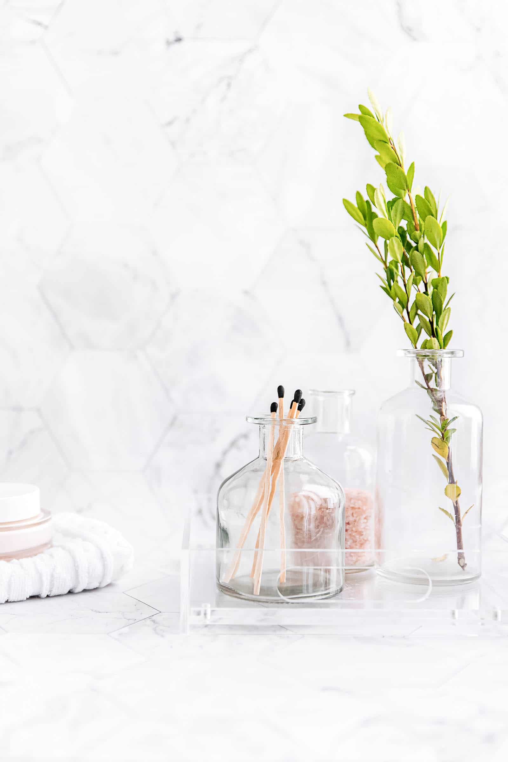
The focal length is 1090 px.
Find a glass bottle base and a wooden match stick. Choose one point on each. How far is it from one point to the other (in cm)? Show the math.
Glass bottle base: at (286, 590), depth ≈ 64.5 cm
Wooden match stick: at (272, 493), depth ≈ 65.3 cm
Difference in the image plane ≈ 5.7 cm
Depth difference = 65.3 − 64.5 = 0.8 cm
Total distance = √(difference in the image plane² + depth difference²) = √(5.7² + 0.8²) = 5.8 cm
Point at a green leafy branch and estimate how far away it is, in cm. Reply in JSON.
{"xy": [411, 273], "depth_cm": 67.4}
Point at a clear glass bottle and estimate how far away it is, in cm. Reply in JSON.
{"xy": [428, 477], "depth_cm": 67.8}
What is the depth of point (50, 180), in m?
0.80
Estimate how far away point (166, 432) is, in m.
0.82
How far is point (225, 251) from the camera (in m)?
0.81
